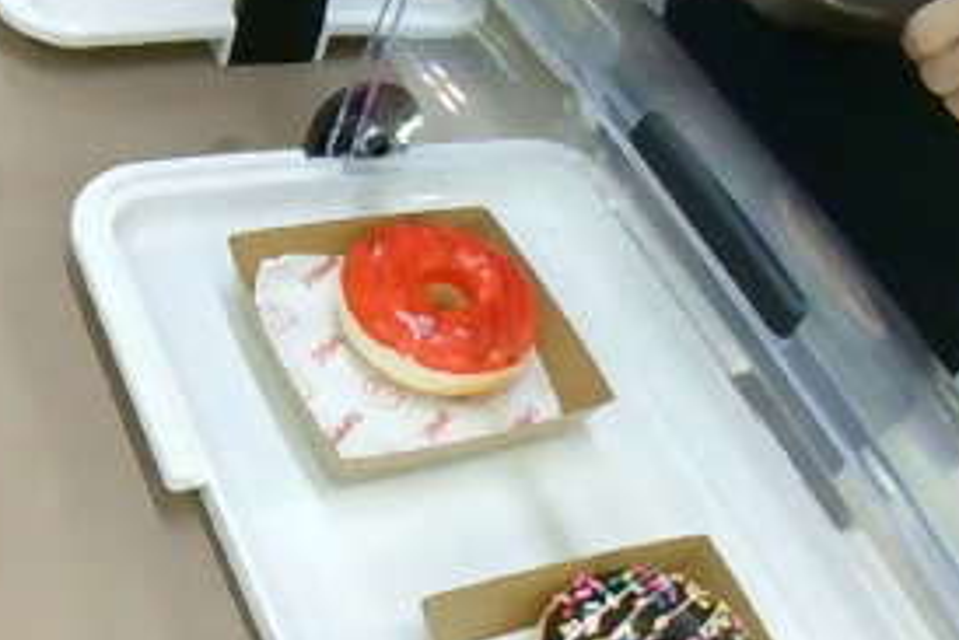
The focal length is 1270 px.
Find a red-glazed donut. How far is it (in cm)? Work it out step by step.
Position in the image: (439, 309)
Edges: (341, 307), (537, 307)
Apparent span = 537 - 341 = 196 px
Physical span ~ 9.0 cm
Depth = focal length * physical span / apparent span = 1270 * 9.0 / 196 = 58.3 cm
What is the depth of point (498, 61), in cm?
75.5
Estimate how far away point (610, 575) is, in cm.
50.0
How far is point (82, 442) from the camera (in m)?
0.507
